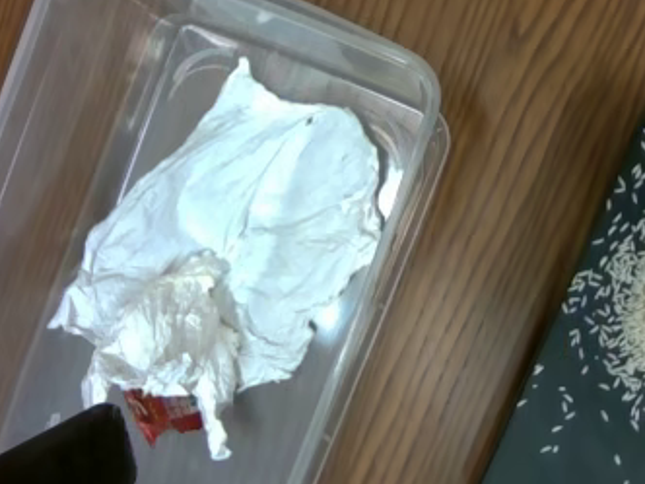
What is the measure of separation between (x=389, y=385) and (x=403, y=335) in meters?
0.031

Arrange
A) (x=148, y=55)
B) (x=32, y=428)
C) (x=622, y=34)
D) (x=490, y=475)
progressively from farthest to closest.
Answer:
(x=32, y=428), (x=148, y=55), (x=490, y=475), (x=622, y=34)

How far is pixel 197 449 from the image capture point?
40.9cm

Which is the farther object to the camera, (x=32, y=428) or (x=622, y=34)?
(x=32, y=428)

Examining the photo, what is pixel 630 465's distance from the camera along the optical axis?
339 millimetres

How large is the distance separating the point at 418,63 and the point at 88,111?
209 mm

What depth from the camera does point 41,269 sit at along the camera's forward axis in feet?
1.319

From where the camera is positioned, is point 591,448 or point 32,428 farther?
point 32,428

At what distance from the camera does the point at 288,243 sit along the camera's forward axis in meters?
0.371

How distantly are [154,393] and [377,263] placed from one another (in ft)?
0.441

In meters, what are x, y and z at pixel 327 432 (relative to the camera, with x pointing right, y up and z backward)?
(0.005, -0.114, -0.388)

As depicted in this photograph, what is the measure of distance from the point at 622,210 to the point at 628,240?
0.055ft

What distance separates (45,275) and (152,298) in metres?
0.096

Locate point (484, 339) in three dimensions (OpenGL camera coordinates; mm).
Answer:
(95, -57, -361)

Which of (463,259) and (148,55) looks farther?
(148,55)

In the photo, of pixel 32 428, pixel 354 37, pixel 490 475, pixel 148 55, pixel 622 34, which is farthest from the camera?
pixel 32 428

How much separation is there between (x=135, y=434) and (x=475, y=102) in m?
0.288

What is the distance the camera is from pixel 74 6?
12.42 inches

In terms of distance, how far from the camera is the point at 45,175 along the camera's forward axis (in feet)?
1.189

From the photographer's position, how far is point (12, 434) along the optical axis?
432mm

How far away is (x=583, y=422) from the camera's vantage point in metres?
0.345

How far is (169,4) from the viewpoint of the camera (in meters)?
0.355

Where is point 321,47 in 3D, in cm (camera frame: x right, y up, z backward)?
(0.0, 10.1, -32.7)
